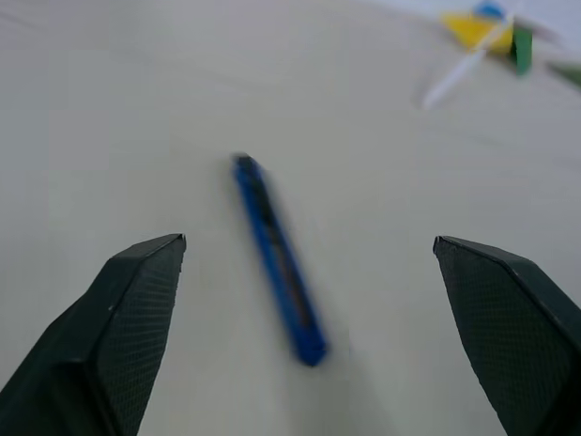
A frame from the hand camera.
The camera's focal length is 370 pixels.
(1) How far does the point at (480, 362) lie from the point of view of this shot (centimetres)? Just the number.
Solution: 8.0
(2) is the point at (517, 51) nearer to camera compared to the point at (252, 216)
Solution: no
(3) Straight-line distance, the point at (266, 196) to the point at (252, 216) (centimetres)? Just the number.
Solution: 1.6
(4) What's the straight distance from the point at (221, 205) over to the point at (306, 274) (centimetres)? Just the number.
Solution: 5.5
